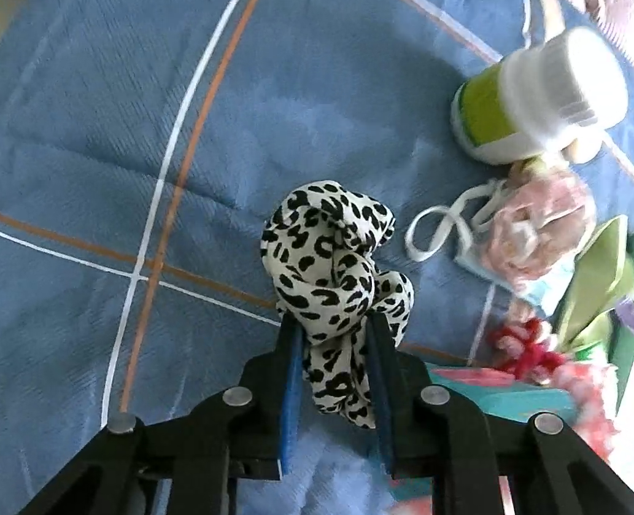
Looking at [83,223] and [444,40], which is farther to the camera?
[444,40]

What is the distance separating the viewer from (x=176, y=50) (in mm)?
146

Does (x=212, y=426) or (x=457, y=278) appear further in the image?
(x=457, y=278)

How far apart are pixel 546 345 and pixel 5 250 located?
11.43 inches

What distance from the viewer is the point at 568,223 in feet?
0.56

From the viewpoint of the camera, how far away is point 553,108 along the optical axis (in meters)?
0.14

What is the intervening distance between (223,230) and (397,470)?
0.407 feet

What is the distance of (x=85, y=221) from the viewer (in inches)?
5.57

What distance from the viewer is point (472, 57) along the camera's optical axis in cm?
19.5

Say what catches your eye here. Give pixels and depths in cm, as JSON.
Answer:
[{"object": "blue plaid blanket", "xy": [98, 102], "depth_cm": 13.8}, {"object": "leopard-print scrunchie", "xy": [331, 261], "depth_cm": 11.6}]

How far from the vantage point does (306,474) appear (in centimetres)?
17.3

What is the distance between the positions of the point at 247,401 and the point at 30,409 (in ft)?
0.45

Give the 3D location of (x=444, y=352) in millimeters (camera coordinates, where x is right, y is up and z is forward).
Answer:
(69, -53, 194)

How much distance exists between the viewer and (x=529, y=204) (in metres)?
0.17

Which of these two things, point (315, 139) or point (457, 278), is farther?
point (457, 278)

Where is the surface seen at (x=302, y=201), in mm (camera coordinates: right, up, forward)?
(-5, 18, 118)

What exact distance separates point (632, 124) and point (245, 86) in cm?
35.0

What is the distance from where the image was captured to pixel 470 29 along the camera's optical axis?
19.5 cm
